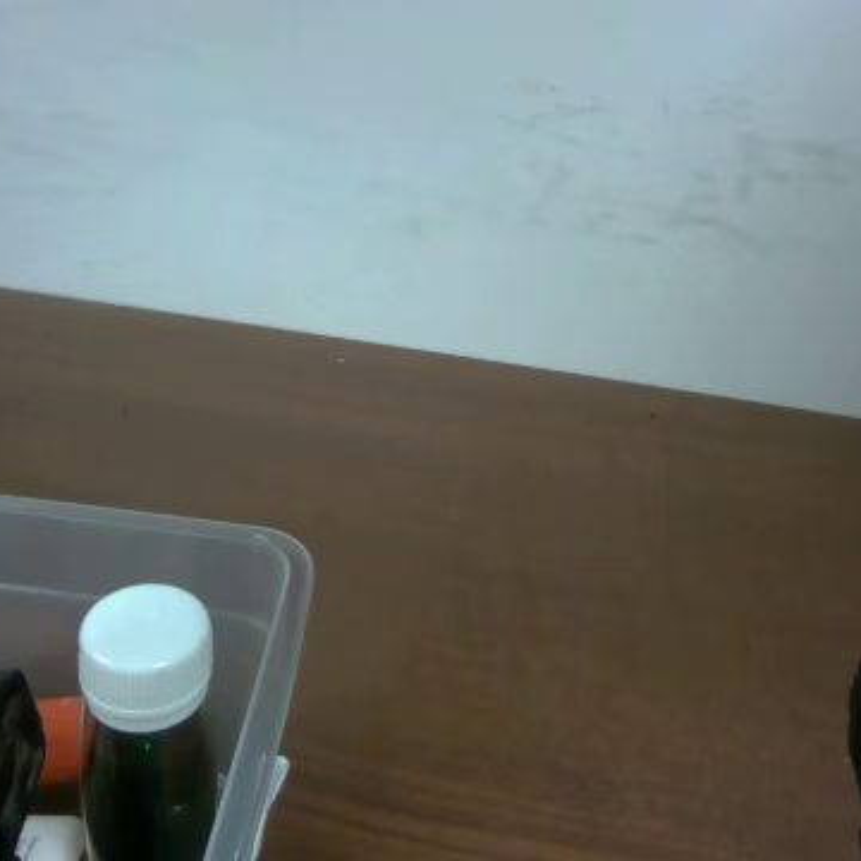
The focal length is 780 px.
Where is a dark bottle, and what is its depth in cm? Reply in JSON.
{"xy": [147, 637], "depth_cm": 17.8}
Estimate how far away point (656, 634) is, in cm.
36.6
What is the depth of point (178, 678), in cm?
17.5
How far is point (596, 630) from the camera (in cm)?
36.3
